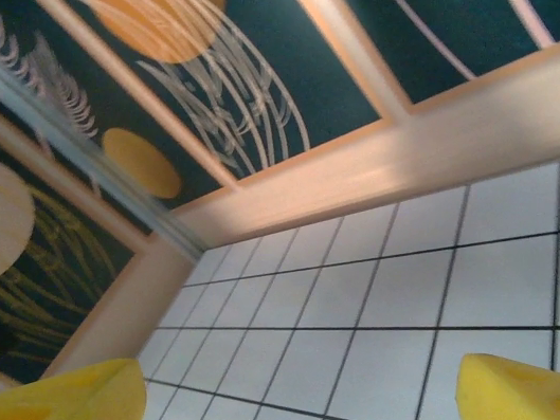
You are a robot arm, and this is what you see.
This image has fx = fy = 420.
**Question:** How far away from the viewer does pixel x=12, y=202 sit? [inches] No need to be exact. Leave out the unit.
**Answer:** 30

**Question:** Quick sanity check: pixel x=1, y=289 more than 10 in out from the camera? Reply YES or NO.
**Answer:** YES

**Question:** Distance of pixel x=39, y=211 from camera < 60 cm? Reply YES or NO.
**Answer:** NO

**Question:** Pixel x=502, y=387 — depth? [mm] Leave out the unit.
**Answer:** 71

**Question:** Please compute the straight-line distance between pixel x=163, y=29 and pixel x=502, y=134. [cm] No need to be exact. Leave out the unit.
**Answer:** 45

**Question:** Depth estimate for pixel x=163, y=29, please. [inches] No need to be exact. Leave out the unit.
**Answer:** 22

